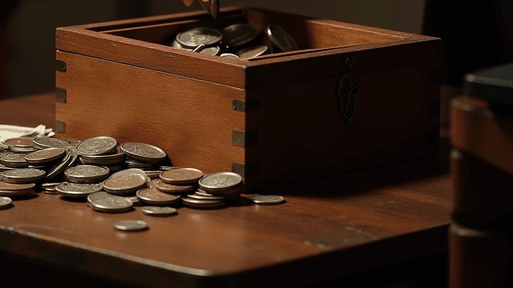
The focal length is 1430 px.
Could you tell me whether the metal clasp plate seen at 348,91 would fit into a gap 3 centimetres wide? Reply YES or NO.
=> YES.
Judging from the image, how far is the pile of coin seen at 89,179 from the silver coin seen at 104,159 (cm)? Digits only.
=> 3.1
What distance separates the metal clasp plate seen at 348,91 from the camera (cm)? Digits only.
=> 114.6
